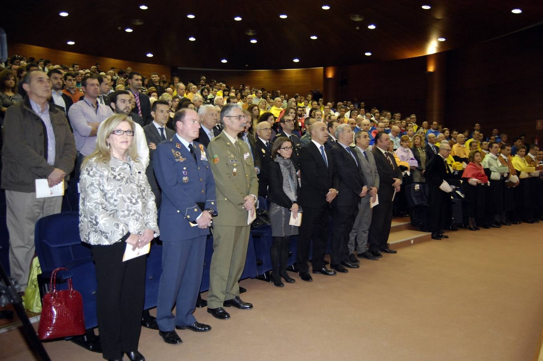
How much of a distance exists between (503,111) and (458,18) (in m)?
3.91

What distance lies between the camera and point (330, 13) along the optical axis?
11180mm

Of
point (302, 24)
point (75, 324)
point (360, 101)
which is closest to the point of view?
point (75, 324)

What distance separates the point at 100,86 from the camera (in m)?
5.00

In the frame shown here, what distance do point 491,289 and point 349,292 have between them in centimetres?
140

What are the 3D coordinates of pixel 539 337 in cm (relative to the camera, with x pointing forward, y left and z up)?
(298, -187, -109)

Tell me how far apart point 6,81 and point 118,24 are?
8443 millimetres

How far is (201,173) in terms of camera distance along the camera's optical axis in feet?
10.1

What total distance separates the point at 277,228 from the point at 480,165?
5253mm

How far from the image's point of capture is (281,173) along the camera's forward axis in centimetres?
421

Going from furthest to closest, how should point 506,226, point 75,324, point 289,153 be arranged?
point 506,226, point 289,153, point 75,324

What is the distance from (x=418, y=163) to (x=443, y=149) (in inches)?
30.2

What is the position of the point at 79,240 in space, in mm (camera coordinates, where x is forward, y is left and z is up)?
(2951, 1329, -417)

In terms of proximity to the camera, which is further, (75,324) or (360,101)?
(360,101)

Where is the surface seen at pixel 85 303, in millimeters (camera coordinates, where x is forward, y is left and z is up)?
(2748, 1196, -793)

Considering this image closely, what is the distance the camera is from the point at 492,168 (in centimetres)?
804

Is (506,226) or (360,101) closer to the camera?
(506,226)

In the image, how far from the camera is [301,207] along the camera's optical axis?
14.0 ft

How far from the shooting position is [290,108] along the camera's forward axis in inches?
241

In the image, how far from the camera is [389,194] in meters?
5.52

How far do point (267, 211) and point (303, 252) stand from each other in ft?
1.90

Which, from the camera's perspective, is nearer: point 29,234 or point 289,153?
point 29,234

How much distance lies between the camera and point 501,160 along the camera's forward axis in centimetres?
829
